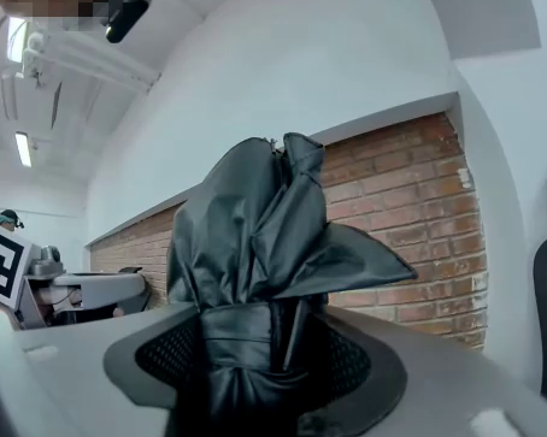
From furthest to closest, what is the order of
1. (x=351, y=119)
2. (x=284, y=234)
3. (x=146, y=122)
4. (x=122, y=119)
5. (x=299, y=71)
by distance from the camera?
1. (x=122, y=119)
2. (x=146, y=122)
3. (x=299, y=71)
4. (x=351, y=119)
5. (x=284, y=234)

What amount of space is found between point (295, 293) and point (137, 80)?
2.13 meters

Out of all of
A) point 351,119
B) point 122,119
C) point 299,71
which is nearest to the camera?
point 351,119

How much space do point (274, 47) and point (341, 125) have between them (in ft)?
1.62

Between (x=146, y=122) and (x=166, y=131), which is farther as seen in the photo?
(x=146, y=122)

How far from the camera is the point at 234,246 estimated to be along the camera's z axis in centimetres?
8.9

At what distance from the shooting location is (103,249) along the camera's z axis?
203.2 centimetres

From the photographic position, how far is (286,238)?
8.9 cm

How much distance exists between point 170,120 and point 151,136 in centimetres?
28.2

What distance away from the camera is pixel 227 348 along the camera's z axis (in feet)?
0.27

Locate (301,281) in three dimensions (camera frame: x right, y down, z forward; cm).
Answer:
(1.4, 3.1, 8.8)

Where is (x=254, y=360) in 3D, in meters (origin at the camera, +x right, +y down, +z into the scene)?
(-0.008, 0.074, 0.080)

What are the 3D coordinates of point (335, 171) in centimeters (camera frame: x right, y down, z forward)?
(21.2, -15.8, 59.5)

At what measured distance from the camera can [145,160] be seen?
3.561ft

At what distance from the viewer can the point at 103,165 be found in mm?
2021

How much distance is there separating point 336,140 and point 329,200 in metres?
0.20

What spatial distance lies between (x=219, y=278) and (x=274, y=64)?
801 mm

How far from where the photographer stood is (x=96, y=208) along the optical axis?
6.459 ft

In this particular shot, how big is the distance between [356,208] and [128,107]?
2.75 meters

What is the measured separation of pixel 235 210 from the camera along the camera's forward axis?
91 mm

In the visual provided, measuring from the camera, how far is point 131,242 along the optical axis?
1.39 metres

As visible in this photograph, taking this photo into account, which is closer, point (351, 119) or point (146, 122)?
point (351, 119)

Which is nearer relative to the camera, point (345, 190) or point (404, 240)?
point (404, 240)
